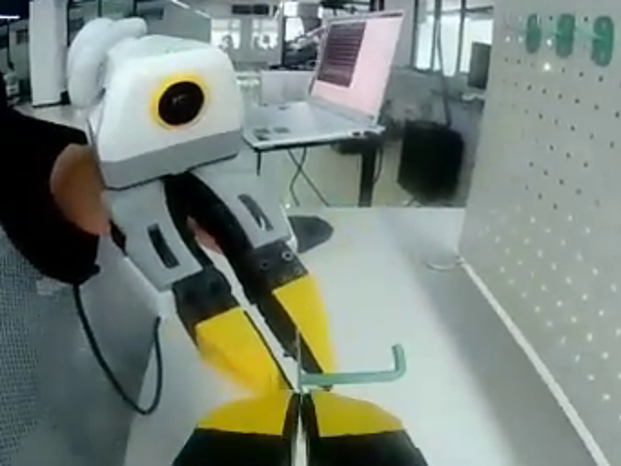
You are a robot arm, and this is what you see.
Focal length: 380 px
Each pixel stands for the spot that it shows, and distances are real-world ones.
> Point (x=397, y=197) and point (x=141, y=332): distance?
2.63 metres.
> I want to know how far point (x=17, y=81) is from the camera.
4.42 metres.
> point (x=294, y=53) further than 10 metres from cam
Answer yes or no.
No.
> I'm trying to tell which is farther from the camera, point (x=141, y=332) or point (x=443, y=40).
Point (x=443, y=40).
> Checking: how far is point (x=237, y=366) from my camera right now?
0.14 metres.
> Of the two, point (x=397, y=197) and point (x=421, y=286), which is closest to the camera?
Point (x=421, y=286).
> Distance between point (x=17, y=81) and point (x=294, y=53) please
4.42 metres.
